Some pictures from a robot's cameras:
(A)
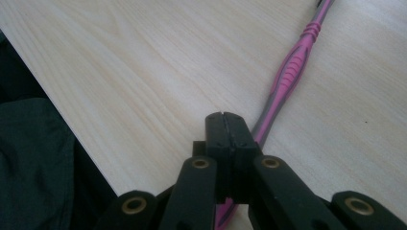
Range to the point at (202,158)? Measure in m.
about 0.075 metres
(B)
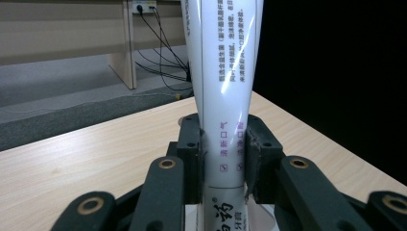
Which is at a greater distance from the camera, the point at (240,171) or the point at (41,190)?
the point at (41,190)
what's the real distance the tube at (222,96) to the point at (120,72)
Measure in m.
about 1.873 metres
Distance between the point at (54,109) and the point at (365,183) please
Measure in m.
about 1.646 metres
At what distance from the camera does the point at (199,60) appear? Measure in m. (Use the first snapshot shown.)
about 0.144 metres
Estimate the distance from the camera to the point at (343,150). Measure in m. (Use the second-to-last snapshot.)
about 0.119 metres
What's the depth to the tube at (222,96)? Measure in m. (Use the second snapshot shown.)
about 0.082 metres
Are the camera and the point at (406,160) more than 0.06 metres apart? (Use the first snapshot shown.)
yes
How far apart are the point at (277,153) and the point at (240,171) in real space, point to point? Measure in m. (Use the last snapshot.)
about 0.023 metres
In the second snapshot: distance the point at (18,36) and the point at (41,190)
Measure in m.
about 1.252 metres
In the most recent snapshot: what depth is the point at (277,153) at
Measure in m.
about 0.072 metres
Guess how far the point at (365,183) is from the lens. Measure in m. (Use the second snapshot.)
about 0.375 metres
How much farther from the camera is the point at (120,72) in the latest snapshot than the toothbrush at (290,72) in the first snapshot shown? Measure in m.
1.648 metres
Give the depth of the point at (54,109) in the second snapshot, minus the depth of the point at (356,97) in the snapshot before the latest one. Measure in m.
1.254 metres
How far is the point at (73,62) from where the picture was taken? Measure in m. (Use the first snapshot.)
about 0.148 metres
